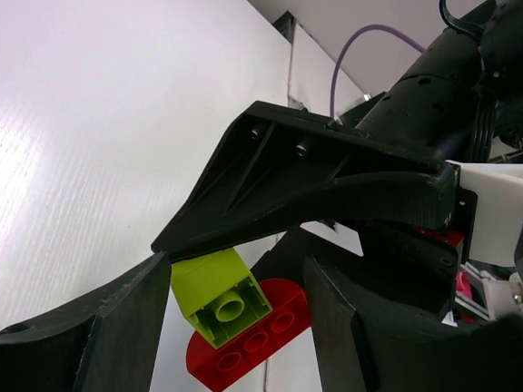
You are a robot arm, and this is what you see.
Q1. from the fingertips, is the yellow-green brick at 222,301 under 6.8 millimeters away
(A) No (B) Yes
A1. (A) No

